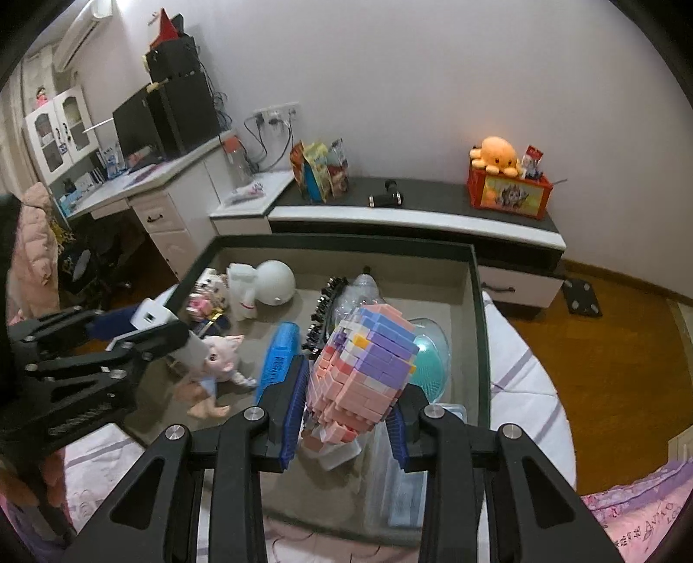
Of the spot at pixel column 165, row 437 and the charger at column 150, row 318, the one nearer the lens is the spot at pixel column 165, row 437.
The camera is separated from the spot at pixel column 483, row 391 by 0.14 meters.
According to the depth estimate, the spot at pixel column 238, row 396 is 0.21 meters from the camera.
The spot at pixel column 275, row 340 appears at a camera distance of 0.22 meters.
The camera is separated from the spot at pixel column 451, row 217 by 0.87 meters.
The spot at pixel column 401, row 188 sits 1.03 meters from the camera.
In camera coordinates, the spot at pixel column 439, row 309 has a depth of 0.24 meters.
